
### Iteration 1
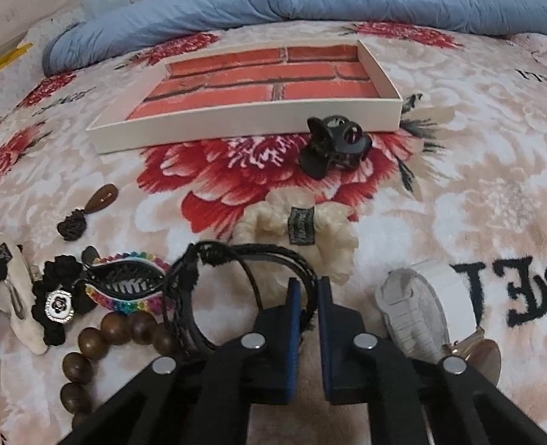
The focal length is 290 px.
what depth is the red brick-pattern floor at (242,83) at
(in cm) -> 35.8 centimetres.

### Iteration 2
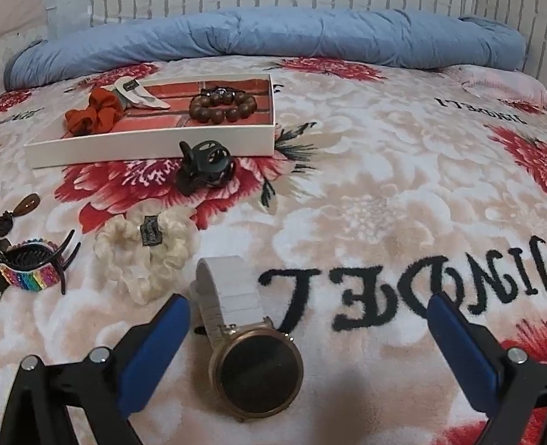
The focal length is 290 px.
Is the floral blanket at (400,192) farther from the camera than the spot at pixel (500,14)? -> Nope.
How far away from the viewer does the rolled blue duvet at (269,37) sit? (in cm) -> 70.8 centimetres.
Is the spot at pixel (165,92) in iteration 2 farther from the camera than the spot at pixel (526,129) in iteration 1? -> Yep.
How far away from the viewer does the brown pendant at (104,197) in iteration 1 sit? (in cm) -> 23.3 centimetres.

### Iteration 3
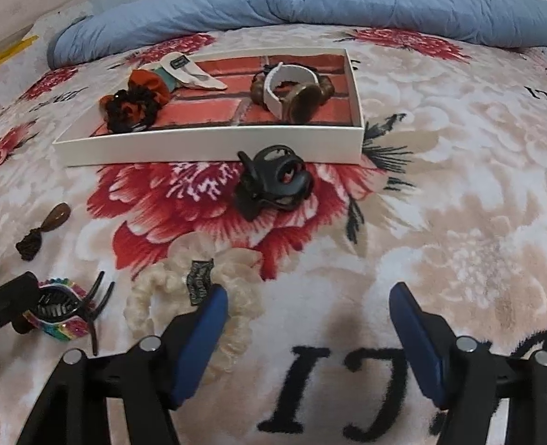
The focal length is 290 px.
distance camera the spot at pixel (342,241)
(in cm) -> 18.0 centimetres.
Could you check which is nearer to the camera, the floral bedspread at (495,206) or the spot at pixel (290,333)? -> The spot at pixel (290,333).

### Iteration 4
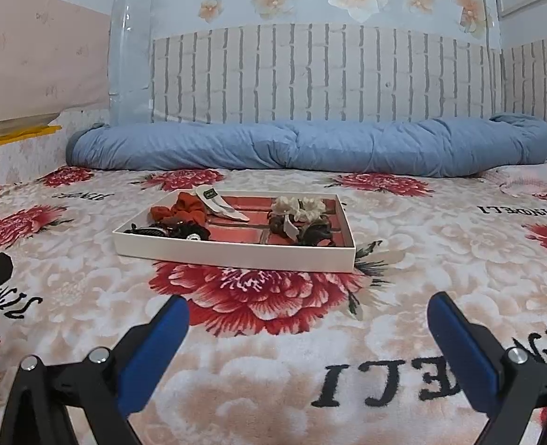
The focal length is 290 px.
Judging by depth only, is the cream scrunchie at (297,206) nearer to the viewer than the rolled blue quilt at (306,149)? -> Yep.
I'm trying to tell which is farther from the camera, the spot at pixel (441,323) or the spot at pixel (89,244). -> The spot at pixel (89,244).
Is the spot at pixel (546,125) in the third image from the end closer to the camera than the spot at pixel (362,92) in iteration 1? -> Nope.
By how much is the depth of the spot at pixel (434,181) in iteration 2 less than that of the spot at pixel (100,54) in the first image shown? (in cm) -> 49.0 centimetres.
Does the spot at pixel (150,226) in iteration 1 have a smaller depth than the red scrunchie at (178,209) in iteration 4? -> Yep.
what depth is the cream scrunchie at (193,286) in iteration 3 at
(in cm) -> 15.0 centimetres.
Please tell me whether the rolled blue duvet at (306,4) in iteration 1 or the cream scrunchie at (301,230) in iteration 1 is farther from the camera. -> The rolled blue duvet.
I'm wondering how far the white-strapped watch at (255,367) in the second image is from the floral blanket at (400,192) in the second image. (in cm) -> 20.1 centimetres.
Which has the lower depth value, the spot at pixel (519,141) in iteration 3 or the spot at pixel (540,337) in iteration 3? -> The spot at pixel (540,337) in iteration 3.
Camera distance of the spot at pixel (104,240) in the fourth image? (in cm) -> 40.9 centimetres.
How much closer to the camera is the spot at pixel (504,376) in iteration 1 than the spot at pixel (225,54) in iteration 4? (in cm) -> 112.8 centimetres.
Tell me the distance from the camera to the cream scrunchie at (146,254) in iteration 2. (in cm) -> 18.8 centimetres.
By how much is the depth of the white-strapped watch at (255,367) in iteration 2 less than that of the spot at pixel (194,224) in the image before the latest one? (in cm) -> 8.6 centimetres.
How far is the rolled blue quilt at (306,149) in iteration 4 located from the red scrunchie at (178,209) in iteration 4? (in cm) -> 54.3 centimetres.
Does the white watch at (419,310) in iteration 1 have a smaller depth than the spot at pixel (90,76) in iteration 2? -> Yep.
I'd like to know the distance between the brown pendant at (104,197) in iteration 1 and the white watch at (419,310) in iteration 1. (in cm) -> 26.1 centimetres.
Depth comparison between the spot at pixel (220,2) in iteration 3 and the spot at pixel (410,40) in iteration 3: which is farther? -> The spot at pixel (220,2) in iteration 3.
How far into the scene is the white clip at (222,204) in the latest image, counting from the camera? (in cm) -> 54.2 centimetres.
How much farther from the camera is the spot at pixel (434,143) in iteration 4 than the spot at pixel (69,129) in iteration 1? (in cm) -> 45.1 centimetres.
